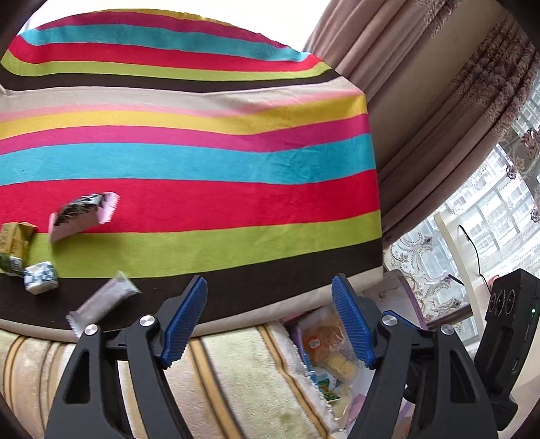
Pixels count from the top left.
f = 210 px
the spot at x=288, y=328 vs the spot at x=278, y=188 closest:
the spot at x=288, y=328
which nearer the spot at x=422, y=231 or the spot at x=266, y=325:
the spot at x=266, y=325
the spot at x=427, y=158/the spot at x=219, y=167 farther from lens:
the spot at x=427, y=158
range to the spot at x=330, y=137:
34.1 centimetres
